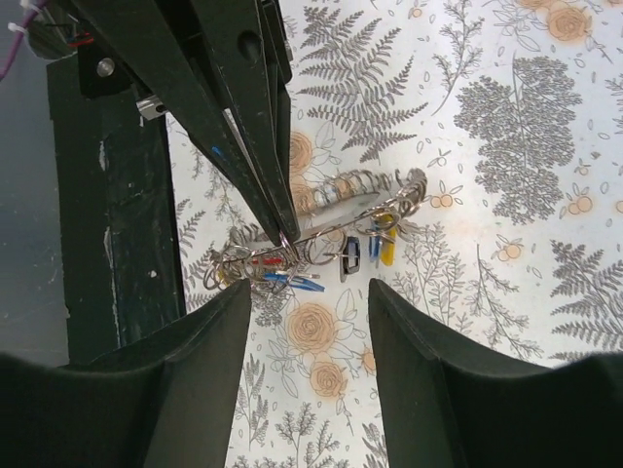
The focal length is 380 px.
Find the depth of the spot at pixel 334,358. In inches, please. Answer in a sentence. From the lens, the spot at pixel 334,358 is about 11.8 inches away.
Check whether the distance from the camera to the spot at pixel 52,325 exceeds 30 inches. No
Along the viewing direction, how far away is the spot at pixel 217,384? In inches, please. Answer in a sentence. Looking through the camera, the spot at pixel 217,384 is about 3.8 inches away.
